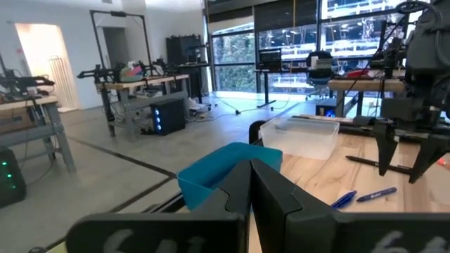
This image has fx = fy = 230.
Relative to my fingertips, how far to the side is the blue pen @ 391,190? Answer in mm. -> Right 285 millimeters.
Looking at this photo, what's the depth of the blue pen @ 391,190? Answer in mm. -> 407 millimeters.
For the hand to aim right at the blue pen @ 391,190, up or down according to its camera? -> Down.
